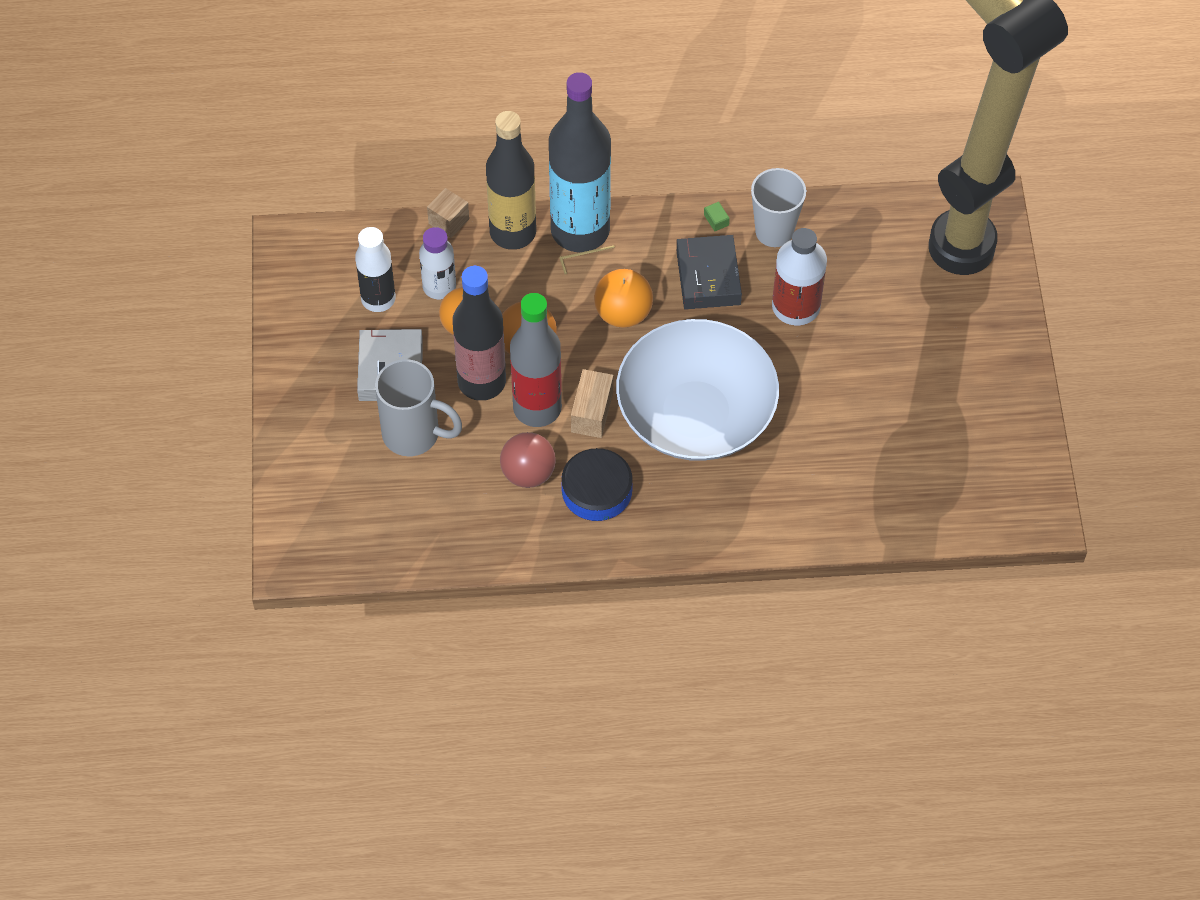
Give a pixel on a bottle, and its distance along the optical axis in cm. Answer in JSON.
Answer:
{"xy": [374, 271], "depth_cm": 323.5}

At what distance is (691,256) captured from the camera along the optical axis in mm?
3325

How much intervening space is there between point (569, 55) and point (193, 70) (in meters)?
0.625

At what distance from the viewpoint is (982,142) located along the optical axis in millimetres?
3122

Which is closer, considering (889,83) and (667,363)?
(667,363)

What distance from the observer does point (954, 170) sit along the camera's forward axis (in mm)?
3197

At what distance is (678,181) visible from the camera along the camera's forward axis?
4287 millimetres

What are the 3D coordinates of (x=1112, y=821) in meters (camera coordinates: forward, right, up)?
(3.742, 0.725, -0.525)

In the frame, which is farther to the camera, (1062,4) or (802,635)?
(1062,4)

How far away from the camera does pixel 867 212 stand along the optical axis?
3391 mm

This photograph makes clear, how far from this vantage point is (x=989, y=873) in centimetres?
370.3

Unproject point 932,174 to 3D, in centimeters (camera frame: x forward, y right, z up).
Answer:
(429.6, 54.0, 44.7)

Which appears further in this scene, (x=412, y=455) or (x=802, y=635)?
(x=802, y=635)

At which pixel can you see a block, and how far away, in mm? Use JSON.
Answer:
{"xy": [716, 216], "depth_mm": 3365}

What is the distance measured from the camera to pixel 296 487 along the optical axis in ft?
10.465

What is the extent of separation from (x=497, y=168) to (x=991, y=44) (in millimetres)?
634

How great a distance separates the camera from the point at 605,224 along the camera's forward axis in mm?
3337

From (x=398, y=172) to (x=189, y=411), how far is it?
544 millimetres

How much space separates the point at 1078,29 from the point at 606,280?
4.943 ft
